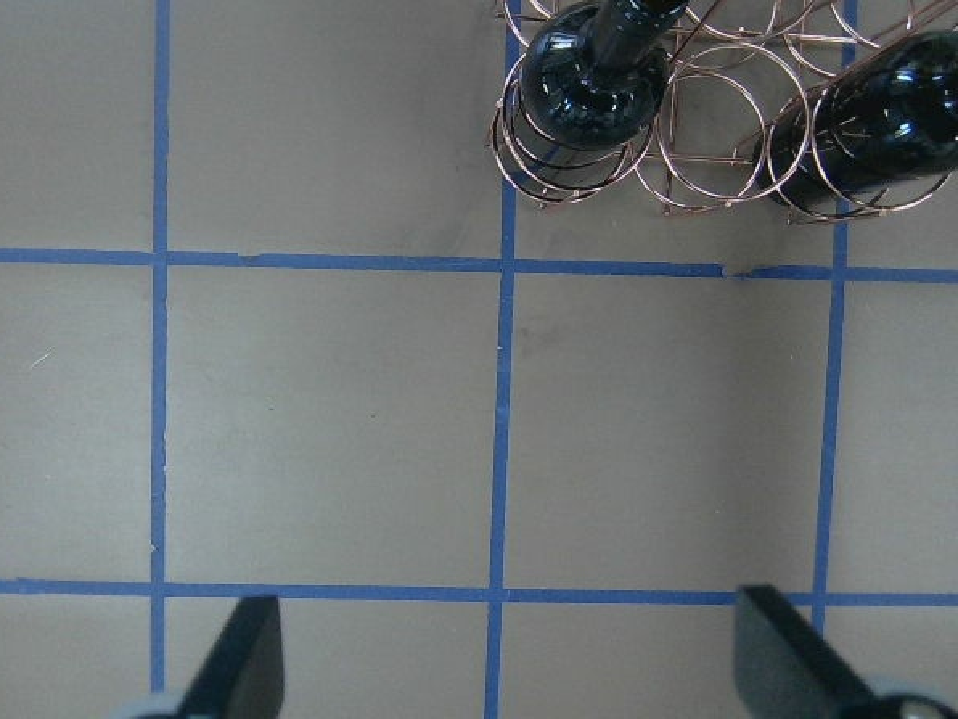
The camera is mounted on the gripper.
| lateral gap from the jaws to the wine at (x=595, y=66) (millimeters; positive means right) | +54 |
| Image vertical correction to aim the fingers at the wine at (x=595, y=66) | up |
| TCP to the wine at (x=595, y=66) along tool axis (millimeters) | 189 |
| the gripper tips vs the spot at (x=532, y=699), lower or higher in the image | higher |
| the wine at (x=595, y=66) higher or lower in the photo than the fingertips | higher |
